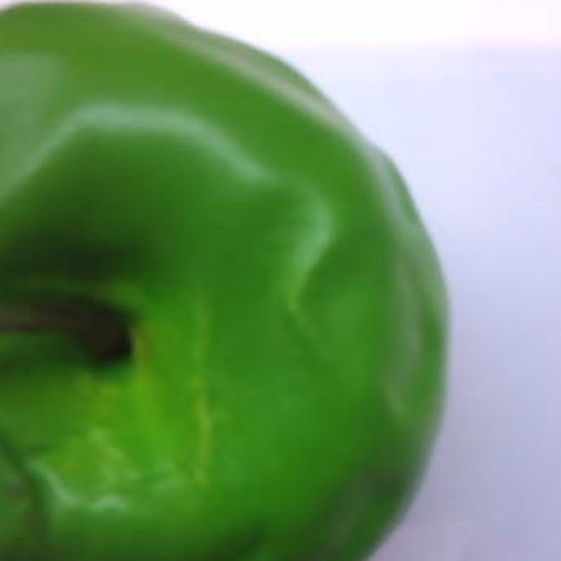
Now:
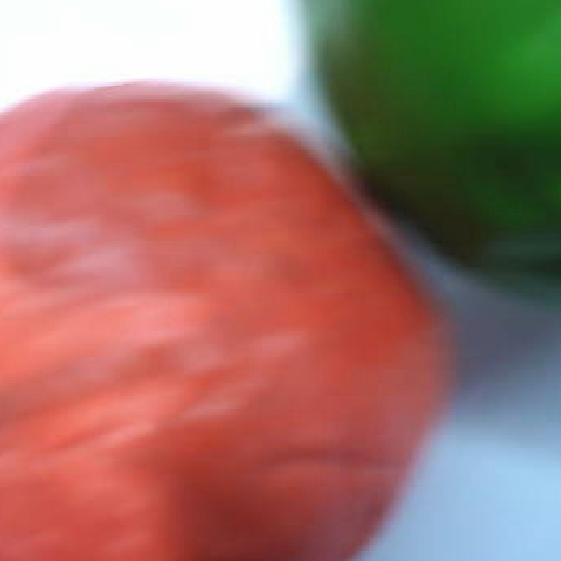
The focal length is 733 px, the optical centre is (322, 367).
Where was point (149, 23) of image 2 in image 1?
out of view
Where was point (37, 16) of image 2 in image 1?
out of view
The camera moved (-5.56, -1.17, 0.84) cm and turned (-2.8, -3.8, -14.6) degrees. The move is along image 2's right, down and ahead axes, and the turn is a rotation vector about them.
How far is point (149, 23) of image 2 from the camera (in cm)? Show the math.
Same point in image 1: out of view, so can't triangulate
Depth ≈ 12.5 cm
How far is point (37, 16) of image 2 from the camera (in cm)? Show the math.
Same point in image 1: out of view, so can't triangulate
Depth ≈ 12.6 cm
